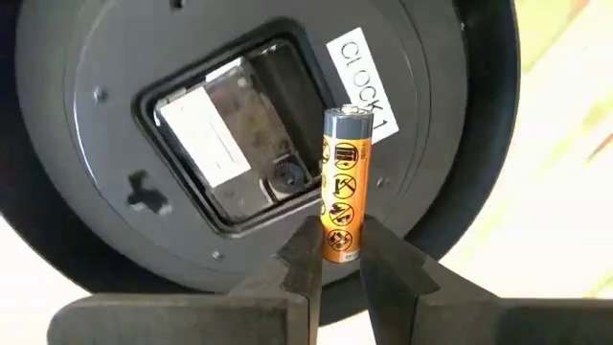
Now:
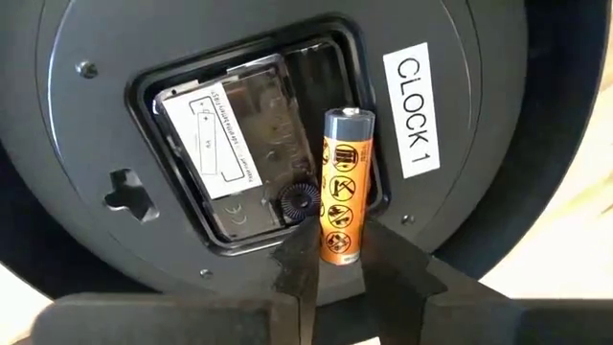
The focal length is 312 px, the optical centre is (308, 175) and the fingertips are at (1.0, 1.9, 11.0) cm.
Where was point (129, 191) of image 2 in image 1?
[144, 187]
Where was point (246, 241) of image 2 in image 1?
[247, 222]
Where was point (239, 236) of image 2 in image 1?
[240, 217]
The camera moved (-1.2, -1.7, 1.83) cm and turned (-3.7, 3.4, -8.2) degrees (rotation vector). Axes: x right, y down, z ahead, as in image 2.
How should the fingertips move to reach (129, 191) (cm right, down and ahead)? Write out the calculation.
Same point in image 1: (144, 187)
Lens distortion: small
Corrected for the turn = (144, 187) rotated by (3.7, -3.4, 8.2) degrees = (121, 141)
Disparity in y = 141 - 191 = -50 px
Pixels from centre = 141 - 175 = -34 px
Depth = (focal length × move down - pixels from centre × move ahead) / disparity = (312 × (-1.7) - (-34) × 1.83) / (-50) = (-530.4 - (-62.22)) / (-50) = -468.18 / (-50) = 9.4 cm
Right of the camera = (x - centre x) × depth / focal length = (129 - 308) × 9.4 / 312 = -5.4 cm
Down from the camera = (y - centre y) × depth / focal length = (191 - 175) × 9.4 / 312 = 0.5 cm
Offset = (right, down, depth) - fingertips = (-5.4, 0.5, 9.4) - (1.0, 1.9, 11.0) = (-6.4, -1.4, -1.6) cm
Between the fingers? no
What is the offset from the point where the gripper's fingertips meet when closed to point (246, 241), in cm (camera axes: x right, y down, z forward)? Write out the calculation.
Same point in image 1: (247, 222)
Lens distortion: small
Corrected for the turn = (247, 222) rotated by (3.7, -3.4, 8.2) degrees = (223, 192)
Disparity in y = 192 - 241 = -49 px
Pixels from centre = 192 - 175 = 17 px
Depth = (focal length × move down - pixels from centre × move ahead) / disparity = (312 × (-1.7) - 17 × 1.83) / (-49) = (-530.4 - 31.11) / (-49) = -561.51 / (-49) = 11.5 cm
Right of the camera = (x - centre x) × depth / focal length = (246 - 308) × 11.5 / 312 = -2.3 cm
Down from the camera = (y - centre y) × depth / focal length = (241 - 175) × 11.5 / 312 = 2.4 cm
Offset = (right, down, depth) - fingertips = (-2.3, 2.4, 11.5) - (1.0, 1.9, 11.0) = (-3.3, 0.5, 0.5) cm
Between the fingers? maybe
